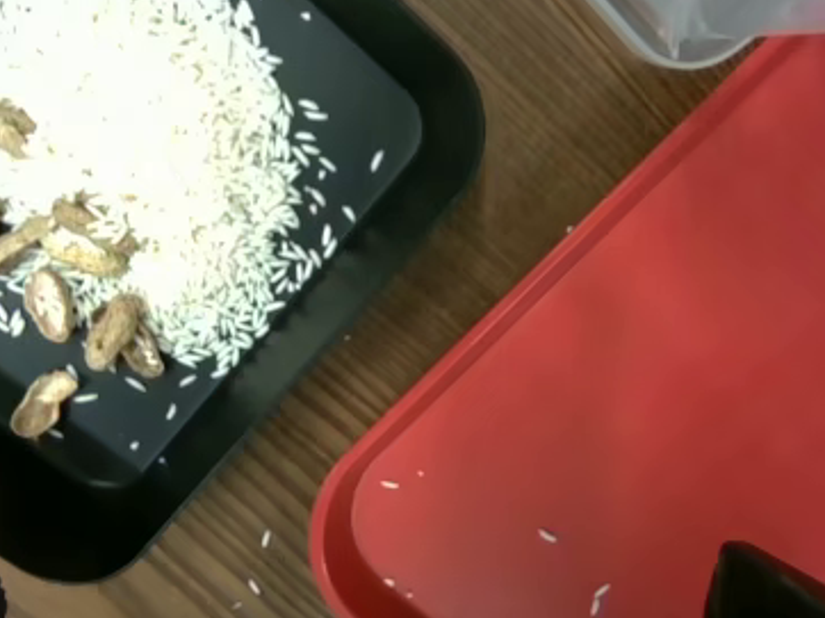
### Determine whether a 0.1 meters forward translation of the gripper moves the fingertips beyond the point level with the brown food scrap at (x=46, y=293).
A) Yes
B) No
B

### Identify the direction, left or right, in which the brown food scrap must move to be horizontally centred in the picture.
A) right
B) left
A

